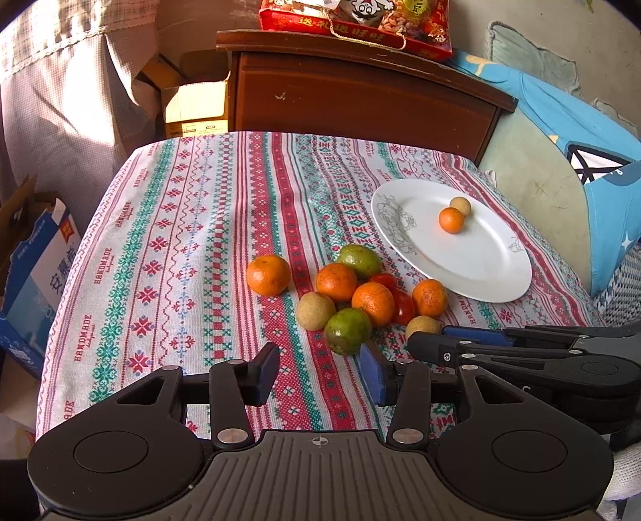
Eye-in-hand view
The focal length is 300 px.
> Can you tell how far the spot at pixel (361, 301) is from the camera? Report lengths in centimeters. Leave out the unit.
20.8
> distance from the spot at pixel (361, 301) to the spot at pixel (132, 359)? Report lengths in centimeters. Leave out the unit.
16.4
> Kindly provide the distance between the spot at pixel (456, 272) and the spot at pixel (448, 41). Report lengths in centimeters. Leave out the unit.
53.7
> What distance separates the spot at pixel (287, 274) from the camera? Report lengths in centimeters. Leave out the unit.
22.0
